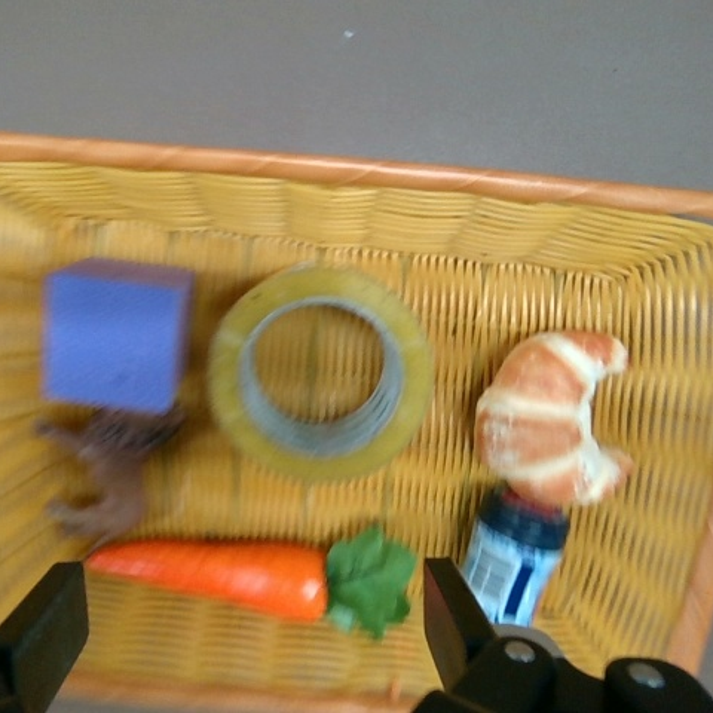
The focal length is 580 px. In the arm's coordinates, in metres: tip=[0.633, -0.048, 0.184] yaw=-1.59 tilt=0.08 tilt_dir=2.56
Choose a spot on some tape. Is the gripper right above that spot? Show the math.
Tape: at (321, 373)
Spot straight below the gripper: (286, 403)
Offset right in the image ≈ 0.021 m
Offset up in the image ≈ 0.018 m
Image right, in the arm's axes = (cos(yaw), sin(yaw)) = (cos(-1.59), sin(-1.59)) = (-0.019, -1.000)
Image up, in the arm's axes = (-sin(yaw), cos(yaw)) = (1.000, -0.019)
Move = offset right * image right + offset up * image up = 0.021 * (-0.019, -1.000) + 0.018 * (1.000, -0.019) = (0.018, -0.021) m
Target = tip + move = (0.633, -0.048) + (0.018, -0.021) = (0.651, -0.069) m
Distance to move = sqrt(0.018^2 + (-0.021)^2) = 0.028 m
Lined up (within 0.02 m)? 0.028 >= 0.02, so no
